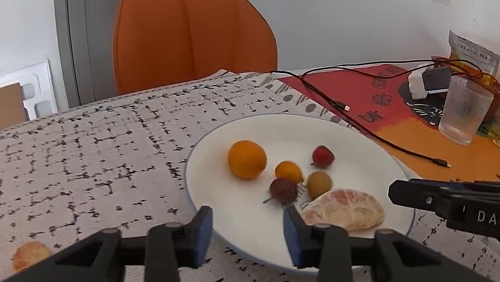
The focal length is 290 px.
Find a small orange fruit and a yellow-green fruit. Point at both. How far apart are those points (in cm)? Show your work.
Small orange fruit: at (288, 171), depth: about 27.1 cm
Yellow-green fruit: at (318, 184), depth: about 25.6 cm
Offset across the image: about 2.8 cm
Depth offset = 27.1 - 25.6 = 1.5 cm
Straight-line distance = sqrt(offset across the image^2 + depth offset^2) = sqrt(2.8^2 + 1.5^2) = 3.2 cm
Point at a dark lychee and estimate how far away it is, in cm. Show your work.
Position in the image: (283, 190)
Edge pixels: (270, 185), (297, 196)
Size in pixels = sqrt((297 - 270)^2 + (196 - 185)^2) = 29 px
Actual size: about 2.6 cm
Depth = focal length * actual size / size in pixels = 290 * 2.6 / 29 = 26.0 cm
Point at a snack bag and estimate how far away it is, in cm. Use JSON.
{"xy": [472, 50], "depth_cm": 50.3}
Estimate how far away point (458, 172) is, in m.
0.34
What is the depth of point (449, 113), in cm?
41.2
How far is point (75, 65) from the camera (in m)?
1.33
